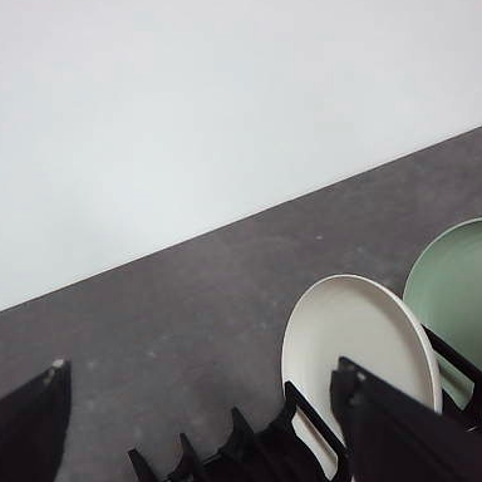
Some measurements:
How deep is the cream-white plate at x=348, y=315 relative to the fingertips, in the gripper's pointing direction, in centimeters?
roughly 38.9 cm

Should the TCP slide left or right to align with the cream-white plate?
right

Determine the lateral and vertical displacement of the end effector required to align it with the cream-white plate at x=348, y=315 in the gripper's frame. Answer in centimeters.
right 14.2 cm; down 17.1 cm

